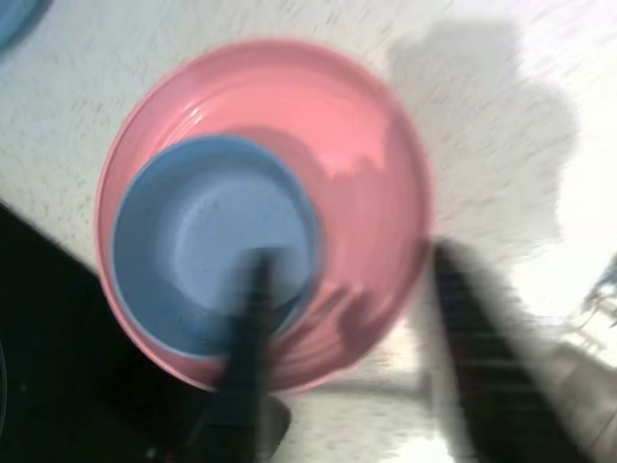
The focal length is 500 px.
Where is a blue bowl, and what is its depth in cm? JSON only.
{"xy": [214, 205], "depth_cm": 28.9}
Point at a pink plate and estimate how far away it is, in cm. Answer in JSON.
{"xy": [276, 91], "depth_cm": 27.7}
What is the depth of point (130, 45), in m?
0.318
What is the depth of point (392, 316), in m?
0.249
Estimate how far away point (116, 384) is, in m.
0.317
